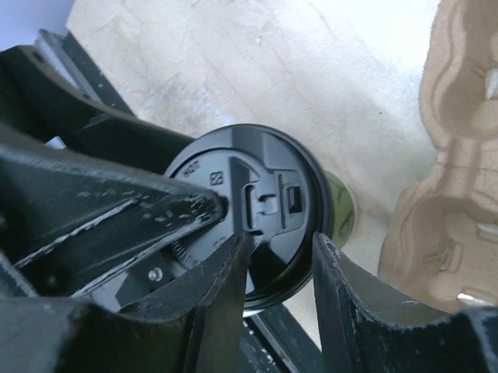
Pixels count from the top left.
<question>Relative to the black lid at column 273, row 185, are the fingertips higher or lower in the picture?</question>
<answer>Lower.</answer>
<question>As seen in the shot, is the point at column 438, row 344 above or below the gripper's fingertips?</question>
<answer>Below.</answer>
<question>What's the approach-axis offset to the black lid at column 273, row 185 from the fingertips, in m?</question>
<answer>0.020 meters.</answer>
